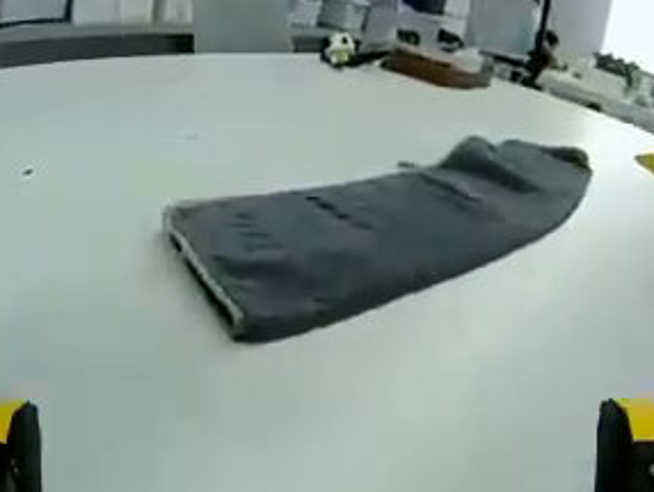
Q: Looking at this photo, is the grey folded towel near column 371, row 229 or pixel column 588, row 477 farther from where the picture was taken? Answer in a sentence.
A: In this photo, of the grey folded towel near column 371, row 229 and pixel column 588, row 477, the more distant one is the grey folded towel near column 371, row 229.
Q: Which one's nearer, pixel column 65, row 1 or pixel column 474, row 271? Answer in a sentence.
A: In this photo, of pixel column 65, row 1 and pixel column 474, row 271, the one closer to the camera is pixel column 474, row 271.
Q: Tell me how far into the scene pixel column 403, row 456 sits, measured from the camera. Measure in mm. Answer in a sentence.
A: The depth of pixel column 403, row 456 is 234 mm.
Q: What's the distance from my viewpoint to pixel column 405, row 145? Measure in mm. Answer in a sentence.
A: Pixel column 405, row 145 appears at a camera distance of 718 mm.
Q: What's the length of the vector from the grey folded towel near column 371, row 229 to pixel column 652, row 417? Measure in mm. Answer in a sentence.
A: The 3D distance between the grey folded towel near column 371, row 229 and pixel column 652, row 417 comes to 350 mm.
